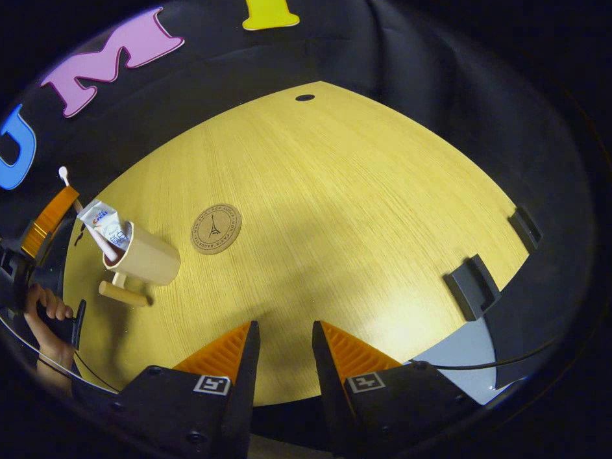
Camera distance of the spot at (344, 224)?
Around 10.9 inches.
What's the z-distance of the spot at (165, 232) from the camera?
The camera is 12.8 inches from the spot at (165, 232).
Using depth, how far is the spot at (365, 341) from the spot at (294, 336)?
approx 3.2 inches
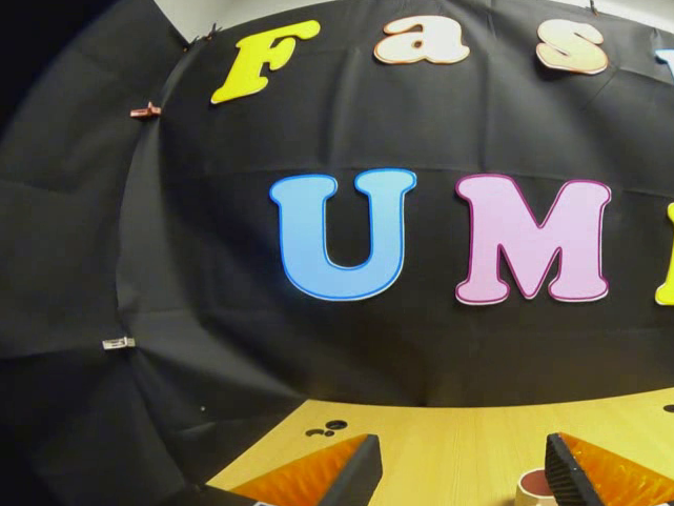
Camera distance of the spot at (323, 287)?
Around 28.6 inches.
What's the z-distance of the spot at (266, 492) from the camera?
The camera is 3.6 inches from the spot at (266, 492).
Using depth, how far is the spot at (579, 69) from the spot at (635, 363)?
approx 34.2 inches
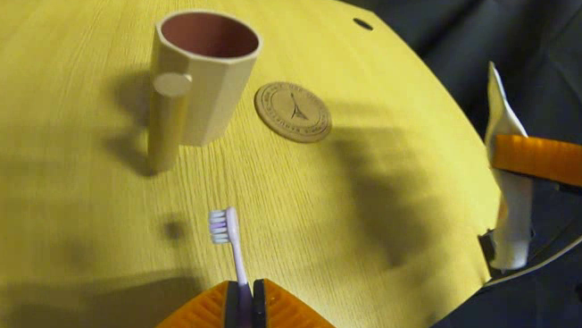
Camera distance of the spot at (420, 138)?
Around 15.8 inches.
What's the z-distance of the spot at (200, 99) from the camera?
The camera is 7.3 inches from the spot at (200, 99).
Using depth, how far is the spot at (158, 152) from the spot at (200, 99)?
approx 2.0 inches
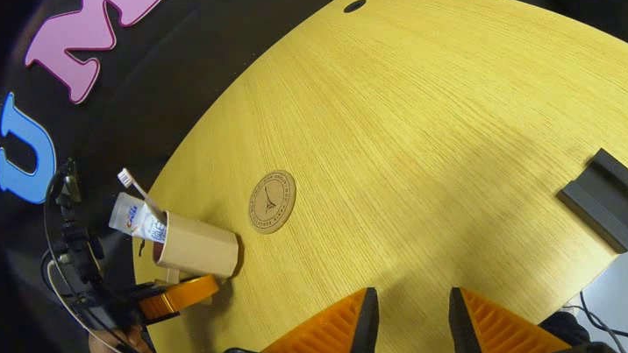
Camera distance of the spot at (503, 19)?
Around 10.0 inches.
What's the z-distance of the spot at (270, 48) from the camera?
The camera is 25.9 inches from the spot at (270, 48).
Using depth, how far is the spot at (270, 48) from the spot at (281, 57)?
approx 4.4 inches
